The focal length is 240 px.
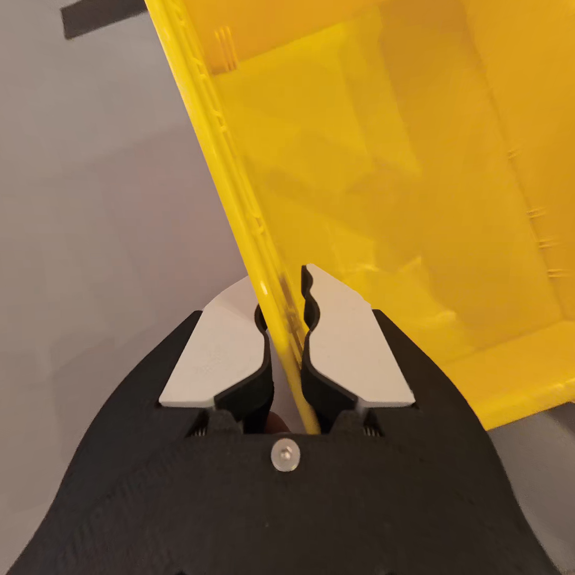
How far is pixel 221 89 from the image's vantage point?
16.9 cm

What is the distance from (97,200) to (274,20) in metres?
0.22

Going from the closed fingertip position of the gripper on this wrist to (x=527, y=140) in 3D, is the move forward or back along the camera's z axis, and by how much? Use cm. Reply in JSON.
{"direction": "forward", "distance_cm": 2.1}

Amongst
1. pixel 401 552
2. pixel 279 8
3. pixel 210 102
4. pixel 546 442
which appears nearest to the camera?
pixel 401 552

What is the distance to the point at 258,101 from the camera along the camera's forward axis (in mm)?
170

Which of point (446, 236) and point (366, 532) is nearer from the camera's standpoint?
point (366, 532)

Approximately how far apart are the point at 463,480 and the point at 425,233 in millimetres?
165

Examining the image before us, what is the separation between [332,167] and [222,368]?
0.16m

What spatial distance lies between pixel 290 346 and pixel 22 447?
0.962 feet

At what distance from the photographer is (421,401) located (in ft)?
0.21

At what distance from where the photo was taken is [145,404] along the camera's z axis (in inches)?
2.43

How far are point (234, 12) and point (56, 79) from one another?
26.9 cm

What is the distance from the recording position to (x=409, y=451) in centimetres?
5.2

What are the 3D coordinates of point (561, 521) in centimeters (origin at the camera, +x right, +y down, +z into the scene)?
(18.9, 16.2, 16.6)

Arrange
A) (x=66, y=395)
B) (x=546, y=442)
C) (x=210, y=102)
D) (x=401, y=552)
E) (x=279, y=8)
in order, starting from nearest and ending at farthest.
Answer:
(x=401, y=552)
(x=210, y=102)
(x=279, y=8)
(x=546, y=442)
(x=66, y=395)

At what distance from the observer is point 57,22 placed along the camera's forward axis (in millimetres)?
283

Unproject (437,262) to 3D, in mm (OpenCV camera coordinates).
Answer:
(112, -19, 179)

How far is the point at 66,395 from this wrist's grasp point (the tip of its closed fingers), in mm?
238

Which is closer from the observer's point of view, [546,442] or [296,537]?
[296,537]

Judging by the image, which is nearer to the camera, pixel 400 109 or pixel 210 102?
pixel 210 102

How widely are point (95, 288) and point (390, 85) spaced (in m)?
0.30

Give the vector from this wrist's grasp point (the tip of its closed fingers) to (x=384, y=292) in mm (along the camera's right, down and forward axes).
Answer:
(72, 14, 37)

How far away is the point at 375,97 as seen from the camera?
0.565ft

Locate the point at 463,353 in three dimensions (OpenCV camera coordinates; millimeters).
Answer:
(132, 50, 181)

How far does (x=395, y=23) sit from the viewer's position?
0.17 meters

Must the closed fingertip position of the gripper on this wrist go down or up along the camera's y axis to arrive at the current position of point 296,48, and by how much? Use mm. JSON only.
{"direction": "up", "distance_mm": 157}

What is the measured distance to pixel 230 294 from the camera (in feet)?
0.34
